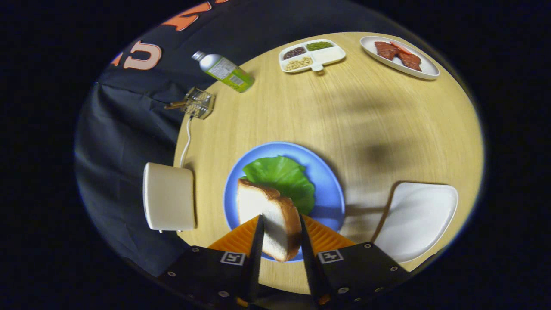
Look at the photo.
Out of the cream toaster at x=168, y=197 and the round wooden table at x=387, y=120, which one is the farther away? Return JSON. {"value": "cream toaster"}
Tell me if the point at x=241, y=177 is nearer to the camera than 100 mm. Return JSON. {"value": false}
Need to know if the blue plate at x=326, y=181 is further from the camera than the leafy greens at x=282, y=177. Return JSON. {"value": false}
Estimate the distance from the camera to the point at x=365, y=180. Answer in millimeters. Return JSON. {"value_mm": 158}
For this image, is the point at x=363, y=97 less than 99 mm away from the camera? Return JSON. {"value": false}
closer one? the point at x=269, y=65 / the point at x=261, y=236
Return JSON. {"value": "point at x=261, y=236"}
